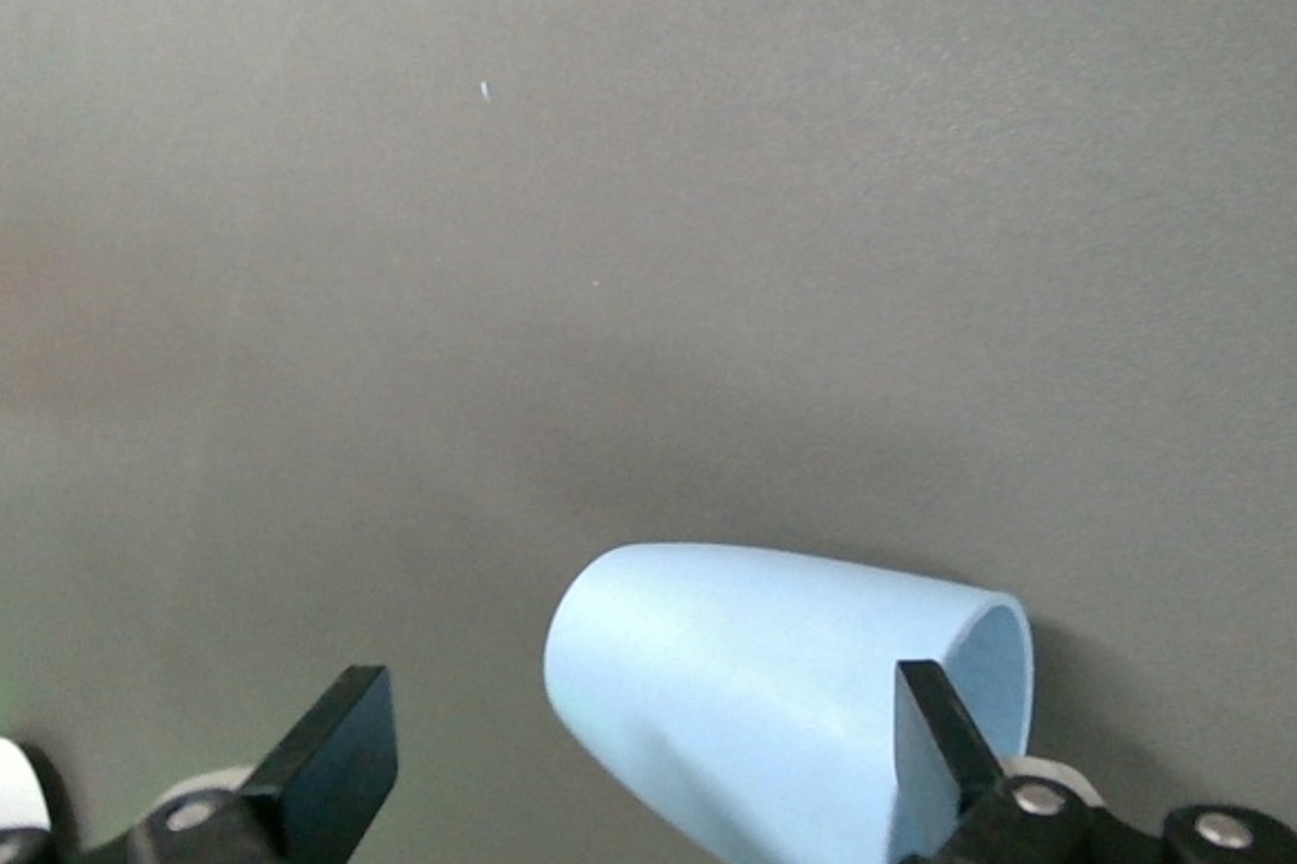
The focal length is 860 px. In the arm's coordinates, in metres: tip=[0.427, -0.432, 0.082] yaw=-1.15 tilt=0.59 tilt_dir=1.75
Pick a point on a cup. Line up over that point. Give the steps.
Cup: pixel (762, 705)
Where the gripper would land: (703, 693)
Offset right in the image: about 0.014 m
Offset up in the image: about 0.000 m
Image right, in the arm's axes = (cos(yaw), sin(yaw)) = (cos(-1.15), sin(-1.15)) = (0.408, -0.913)
Image up, in the arm's axes = (-sin(yaw), cos(yaw)) = (0.913, 0.408)
Move = offset right * image right + offset up * image up = 0.014 * (0.408, -0.913) + 0.000 * (0.913, 0.408) = (0.006, -0.013) m
Goal = tip + move = (0.427, -0.432) + (0.006, -0.013) = (0.433, -0.445) m
Length of the move = sqrt(0.006^2 + (-0.013)^2) = 0.014 m
Lined up before the move (within 0.02 m)? 0.014 < 0.02, so yes
